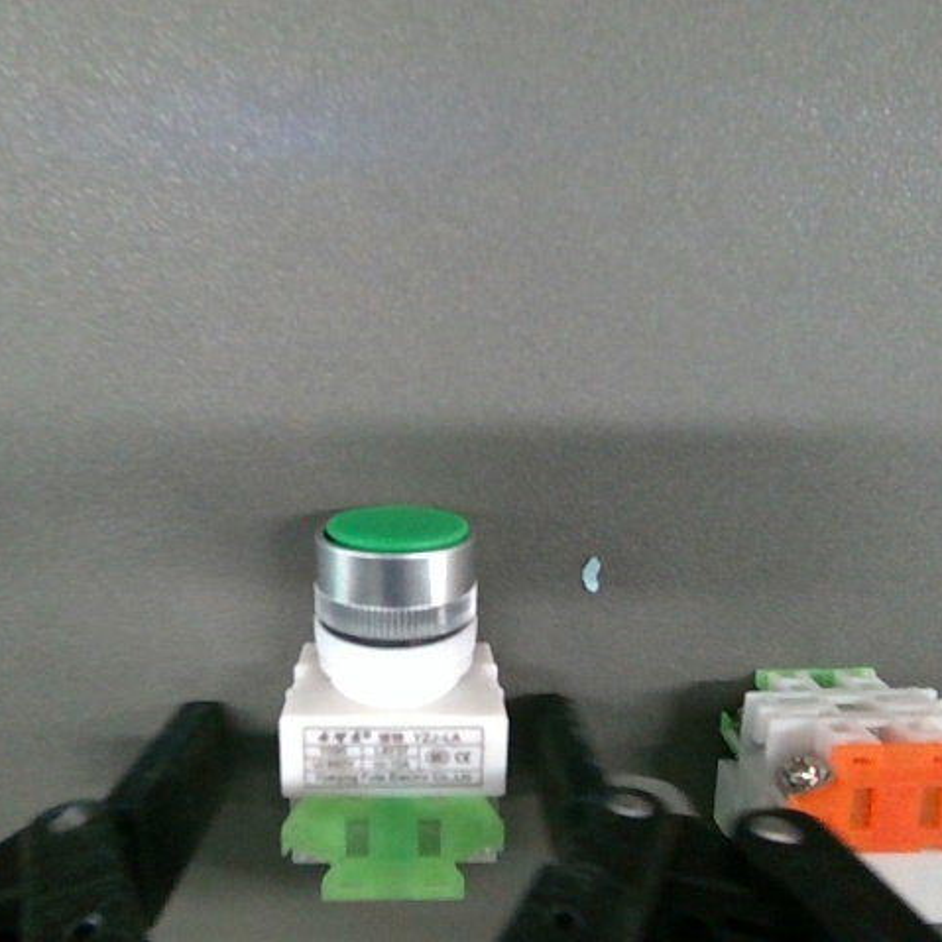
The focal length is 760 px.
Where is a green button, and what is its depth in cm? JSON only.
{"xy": [390, 529], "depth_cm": 12.7}
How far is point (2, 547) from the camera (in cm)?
14.0
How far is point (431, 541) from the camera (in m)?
0.122
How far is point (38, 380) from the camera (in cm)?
13.4
